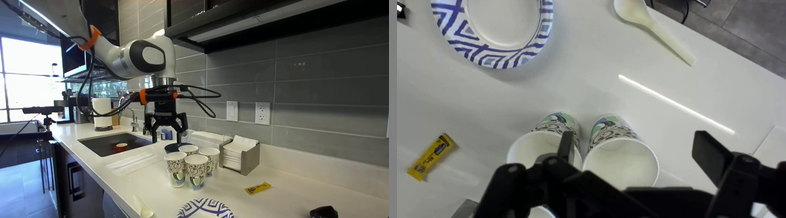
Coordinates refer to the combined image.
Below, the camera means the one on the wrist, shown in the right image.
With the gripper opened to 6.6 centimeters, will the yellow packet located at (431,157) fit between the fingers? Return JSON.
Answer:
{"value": true}
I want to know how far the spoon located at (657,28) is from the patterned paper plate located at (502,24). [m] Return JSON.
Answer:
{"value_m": 0.213}
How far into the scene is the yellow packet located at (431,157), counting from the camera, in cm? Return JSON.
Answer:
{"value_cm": 37.3}
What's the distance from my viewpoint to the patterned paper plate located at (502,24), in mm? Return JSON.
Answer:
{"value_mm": 308}
